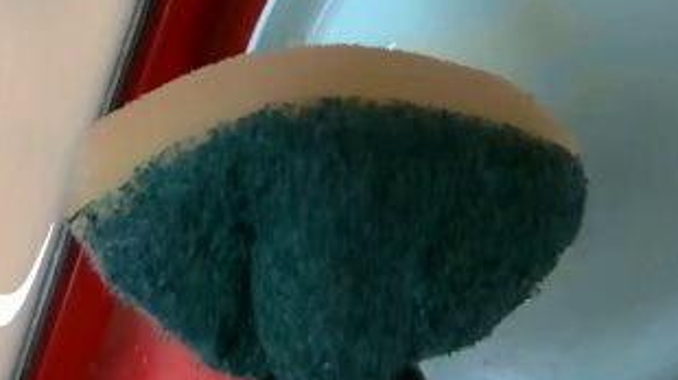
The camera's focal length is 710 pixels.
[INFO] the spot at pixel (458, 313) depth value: 85 mm
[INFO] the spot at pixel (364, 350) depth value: 80 mm
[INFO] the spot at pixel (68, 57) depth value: 164 mm
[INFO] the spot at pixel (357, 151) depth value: 75 mm
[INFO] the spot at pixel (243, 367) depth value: 83 mm
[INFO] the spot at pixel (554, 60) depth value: 174 mm
